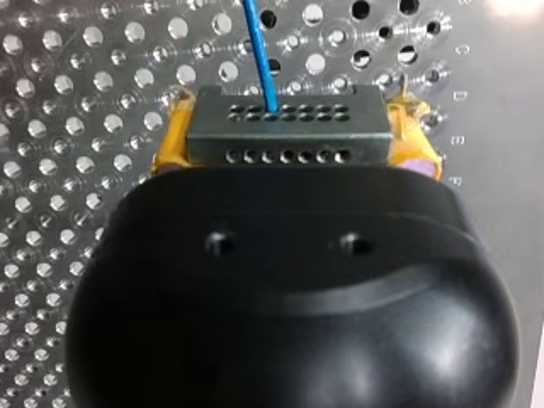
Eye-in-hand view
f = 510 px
Prompt: Compared to the dark grey connector at (x=289, y=128), how much farther from the lens is the surface at (x=124, y=43)?
Response: 11.5 centimeters

Prompt: Looking at this photo, what's the depth of the surface at (x=439, y=247)?
Response: 7.6 centimeters

Prompt: Please estimate how far the surface at (x=124, y=43) lies from the surface at (x=82, y=116).
Response: 4.3 centimeters

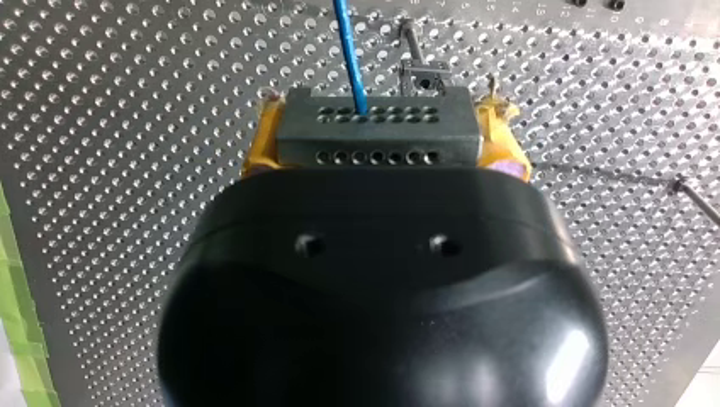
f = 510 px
Prompt: Compared to the surface at (x=209, y=92), how much farther from the lens is the surface at (x=82, y=245)?
Response: 9.4 centimeters

Prompt: Looking at this photo, what's the depth of the surface at (x=522, y=87)?
Response: 43.9 centimeters

Prompt: Please estimate how far the surface at (x=522, y=87) lies from the surface at (x=680, y=199).
Response: 20.7 centimeters

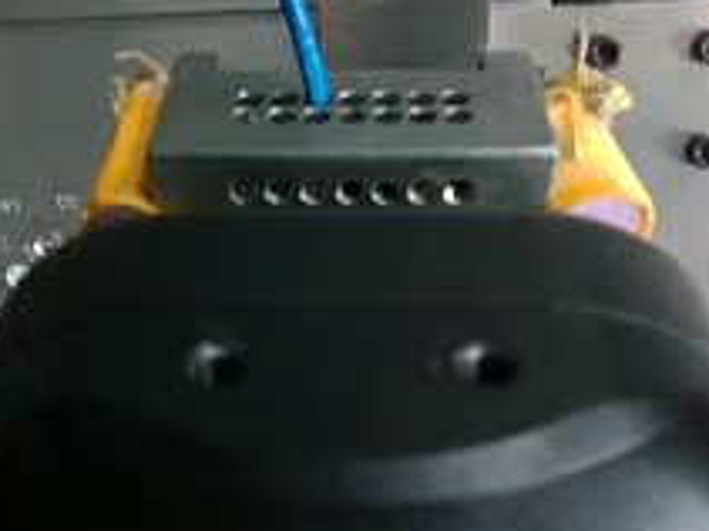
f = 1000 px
Prompt: Compared to the surface at (x=401, y=465), how much farther from the lens is the connector at (x=351, y=112)?
Response: 5.8 centimeters

Prompt: Looking at this photo, what's the depth of the surface at (x=522, y=287)?
Response: 8.4 centimeters

Prompt: Please estimate how far the connector at (x=351, y=112) lies from the surface at (x=438, y=119).
Response: 1.1 centimeters

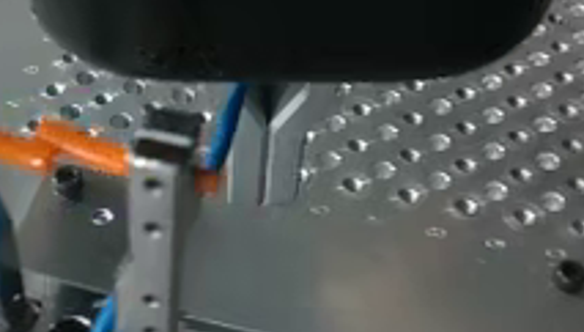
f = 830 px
Prompt: Compared to the surface at (x=149, y=278), how much farther from the lens is the surface at (x=530, y=61)?
Response: 27.0 centimeters

Prompt: Looking at this photo, what's the depth of the surface at (x=264, y=283)?
Response: 27.4 centimeters

Prompt: Please estimate how far the surface at (x=264, y=283) lies from the surface at (x=149, y=278).
Response: 17.9 centimeters

